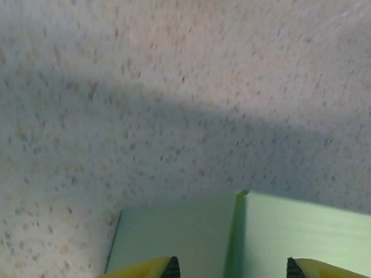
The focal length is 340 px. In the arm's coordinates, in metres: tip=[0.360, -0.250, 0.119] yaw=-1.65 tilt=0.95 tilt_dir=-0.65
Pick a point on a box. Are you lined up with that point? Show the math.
Box: pixel (333, 238)
Where the gripper would land, going straight down: (200, 271)
Offset right in the image ≈ 0.053 m
Offset up in the image ≈ 0.010 m
Image right, in the arm's axes = (cos(yaw), sin(yaw)) = (cos(-1.65), sin(-1.65)) = (-0.079, -0.997)
Image up, in the arm's axes = (-sin(yaw), cos(yaw)) = (0.997, -0.079)
Move = offset right * image right + offset up * image up = 0.053 * (-0.079, -0.997) + 0.010 * (0.997, -0.079) = (0.006, -0.054) m
Target = tip + move = (0.360, -0.250) + (0.006, -0.054) = (0.366, -0.304) m
Distance to move = sqrt(0.006^2 + (-0.054)^2) = 0.054 m
Lined up (within 0.02 m)? 0.054 >= 0.02, so no
